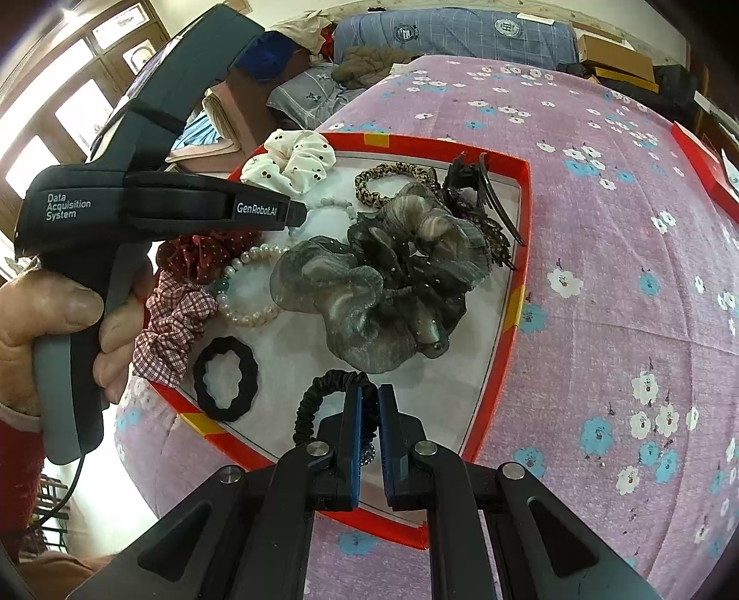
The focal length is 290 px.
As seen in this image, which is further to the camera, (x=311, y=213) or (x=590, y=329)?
(x=311, y=213)

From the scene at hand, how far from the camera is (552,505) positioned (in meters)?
0.05

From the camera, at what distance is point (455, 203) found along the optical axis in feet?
0.50

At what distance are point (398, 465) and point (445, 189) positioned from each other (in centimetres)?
15.5

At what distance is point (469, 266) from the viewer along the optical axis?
0.13 metres

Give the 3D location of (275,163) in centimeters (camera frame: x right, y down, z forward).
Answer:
(-8.5, -14.7, 23.1)

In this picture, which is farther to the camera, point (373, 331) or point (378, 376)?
point (378, 376)

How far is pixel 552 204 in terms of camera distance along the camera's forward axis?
186mm

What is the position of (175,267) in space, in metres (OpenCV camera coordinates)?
(-0.147, -0.040, 0.182)

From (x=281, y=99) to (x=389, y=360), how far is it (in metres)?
1.70

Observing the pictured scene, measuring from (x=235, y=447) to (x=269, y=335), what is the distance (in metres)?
0.07

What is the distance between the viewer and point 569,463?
0.365 ft

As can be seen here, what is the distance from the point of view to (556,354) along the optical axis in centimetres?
14.0

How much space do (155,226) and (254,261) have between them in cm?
14.3

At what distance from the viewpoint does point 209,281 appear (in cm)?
18.3

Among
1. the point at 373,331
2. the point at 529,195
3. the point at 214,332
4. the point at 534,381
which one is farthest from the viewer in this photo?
the point at 214,332

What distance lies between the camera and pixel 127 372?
0.337 ft

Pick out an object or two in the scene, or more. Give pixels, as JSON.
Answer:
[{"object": "black hair tie", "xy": [319, 393]}]
